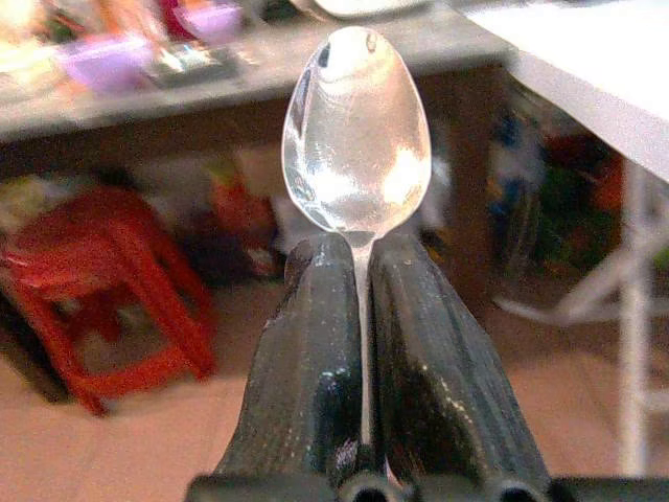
Operator: i need the depth for the point at (284, 169)
1) 115 millimetres 2) 170 millimetres
Robot: 1)
Operator: i need the depth for the point at (629, 325)
1) 387 millimetres 2) 1241 millimetres 3) 693 millimetres
Robot: 3)
Operator: i need the depth for the point at (146, 221)
1) 570 millimetres 2) 932 millimetres
Robot: 2)
Operator: i need the depth for the point at (363, 133)
1) 116 millimetres 2) 169 millimetres 3) 359 millimetres 4) 246 millimetres
Robot: 1)
Operator: i need the depth for the point at (337, 203)
1) 222 millimetres 2) 58 millimetres 3) 114 millimetres
Robot: 3)
